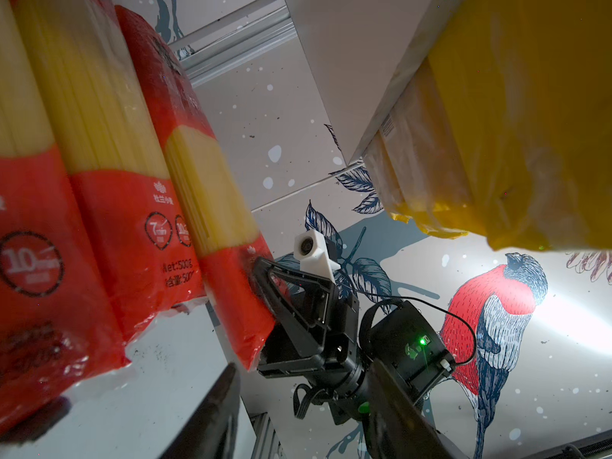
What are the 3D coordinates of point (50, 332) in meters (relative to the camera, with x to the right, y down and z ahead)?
(-0.082, 0.031, 0.082)

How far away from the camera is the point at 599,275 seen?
20.68 inches

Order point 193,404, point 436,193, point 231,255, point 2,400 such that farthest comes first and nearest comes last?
point 193,404 → point 231,255 → point 436,193 → point 2,400

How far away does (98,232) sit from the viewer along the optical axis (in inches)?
4.57

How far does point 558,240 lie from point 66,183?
0.17 metres

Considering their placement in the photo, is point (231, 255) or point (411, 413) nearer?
point (411, 413)

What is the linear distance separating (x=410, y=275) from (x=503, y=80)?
0.53 meters

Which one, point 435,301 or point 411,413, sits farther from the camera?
point 435,301

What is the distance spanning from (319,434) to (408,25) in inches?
28.30

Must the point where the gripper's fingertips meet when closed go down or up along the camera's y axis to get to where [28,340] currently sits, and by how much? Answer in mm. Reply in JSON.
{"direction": "up", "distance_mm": 18}

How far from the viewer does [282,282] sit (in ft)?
0.76

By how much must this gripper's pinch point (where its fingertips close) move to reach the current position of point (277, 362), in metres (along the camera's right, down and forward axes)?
(-0.022, 0.056, 0.126)

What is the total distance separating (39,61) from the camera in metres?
0.12

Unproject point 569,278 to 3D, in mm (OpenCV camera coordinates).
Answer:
(532, 91, 529)

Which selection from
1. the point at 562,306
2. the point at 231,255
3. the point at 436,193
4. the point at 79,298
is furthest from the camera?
the point at 562,306

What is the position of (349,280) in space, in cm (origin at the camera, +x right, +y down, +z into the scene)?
(9.3, 10.3, 56.4)

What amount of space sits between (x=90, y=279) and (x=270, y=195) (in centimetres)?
47.1

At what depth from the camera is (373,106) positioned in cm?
13.6

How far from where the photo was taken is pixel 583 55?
4.7 cm

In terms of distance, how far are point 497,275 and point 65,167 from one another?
66.7 centimetres

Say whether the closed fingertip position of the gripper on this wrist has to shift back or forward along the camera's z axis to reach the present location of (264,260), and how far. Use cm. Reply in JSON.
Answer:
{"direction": "forward", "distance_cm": 11.1}

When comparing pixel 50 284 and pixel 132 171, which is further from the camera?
pixel 132 171

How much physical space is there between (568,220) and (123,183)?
0.567 ft

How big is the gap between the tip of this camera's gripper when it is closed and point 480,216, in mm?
87

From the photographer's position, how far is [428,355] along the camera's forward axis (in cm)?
25.8

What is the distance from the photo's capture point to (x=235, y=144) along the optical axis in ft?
1.85

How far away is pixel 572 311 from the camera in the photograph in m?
0.54
